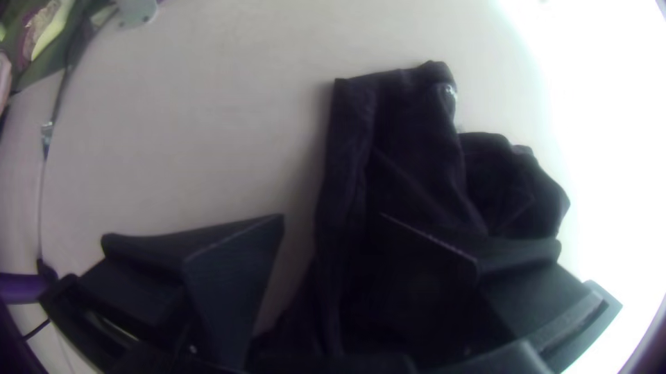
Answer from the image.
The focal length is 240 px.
How far back from the lens is point (x=528, y=111)? Answer: 0.252 m.
How far does point (x=500, y=36) lie from the point of view of this shot? Answer: 0.301 m.
Point (x=195, y=45) is less than 0.3 m from camera, true? Answer: Yes.
How much distance separates the camera from point (x=155, y=168)? Answer: 0.137 m.
distance camera point (x=513, y=126) Answer: 0.229 m.
Point (x=303, y=316) further away than point (x=334, y=44)? Answer: No.
Distance from point (x=528, y=111) to point (x=195, y=45)? Answer: 0.415 m.
